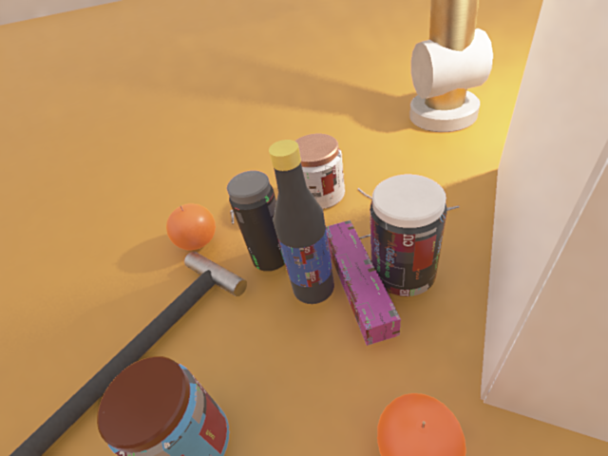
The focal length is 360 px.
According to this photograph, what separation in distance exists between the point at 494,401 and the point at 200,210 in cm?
46.5

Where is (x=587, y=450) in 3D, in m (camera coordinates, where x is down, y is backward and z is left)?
(0.208, -0.339, -0.265)

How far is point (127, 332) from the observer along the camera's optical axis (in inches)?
20.12

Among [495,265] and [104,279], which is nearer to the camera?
[495,265]

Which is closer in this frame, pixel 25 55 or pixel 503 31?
pixel 503 31

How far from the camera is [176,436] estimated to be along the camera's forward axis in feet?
0.986

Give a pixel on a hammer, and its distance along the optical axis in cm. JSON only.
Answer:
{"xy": [132, 352], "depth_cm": 46.1}

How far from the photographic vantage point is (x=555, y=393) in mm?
320

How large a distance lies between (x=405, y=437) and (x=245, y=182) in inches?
12.86

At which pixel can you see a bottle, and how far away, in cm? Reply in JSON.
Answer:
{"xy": [300, 227], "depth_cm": 40.1}

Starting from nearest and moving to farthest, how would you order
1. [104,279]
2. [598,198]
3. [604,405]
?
[598,198], [604,405], [104,279]

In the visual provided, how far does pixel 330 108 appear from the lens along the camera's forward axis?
89.9 centimetres

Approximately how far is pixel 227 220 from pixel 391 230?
1.119ft

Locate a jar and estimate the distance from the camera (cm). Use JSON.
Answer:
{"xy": [407, 233], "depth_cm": 40.0}

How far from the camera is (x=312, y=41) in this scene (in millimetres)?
1277

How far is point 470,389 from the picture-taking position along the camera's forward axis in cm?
39.2

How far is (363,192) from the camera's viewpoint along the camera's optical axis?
648 mm

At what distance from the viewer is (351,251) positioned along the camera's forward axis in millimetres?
506

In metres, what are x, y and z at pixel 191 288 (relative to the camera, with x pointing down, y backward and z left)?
(0.086, -0.519, 0.161)

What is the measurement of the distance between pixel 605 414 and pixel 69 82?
1.693 metres

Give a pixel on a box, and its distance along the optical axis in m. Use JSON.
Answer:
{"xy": [362, 285], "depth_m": 0.462}
